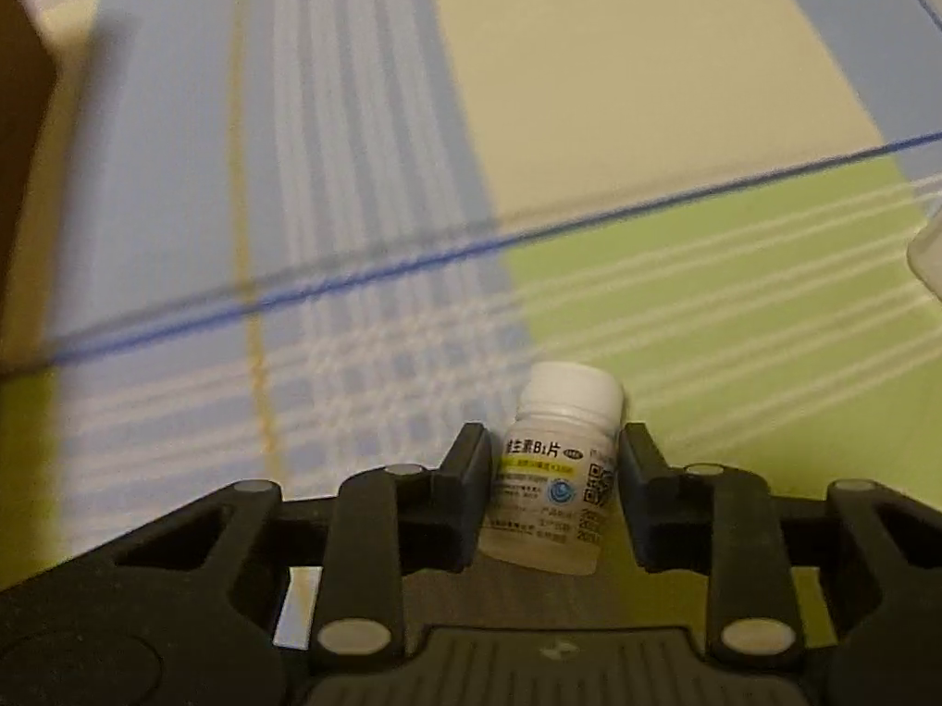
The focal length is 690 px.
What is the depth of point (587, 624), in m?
0.154
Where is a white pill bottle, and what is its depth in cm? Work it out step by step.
Location: (557, 464)
Edges: (533, 568), (583, 365)
Apparent size = √((583 − 533)² + (568 − 365)²) = 209 px
Physical size ≈ 4.6 cm
Distance from the camera = focal length × physical size / apparent size = 690 × 4.6 / 209 = 15.2 cm
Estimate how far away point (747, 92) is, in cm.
23.7
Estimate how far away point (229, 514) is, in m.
0.085
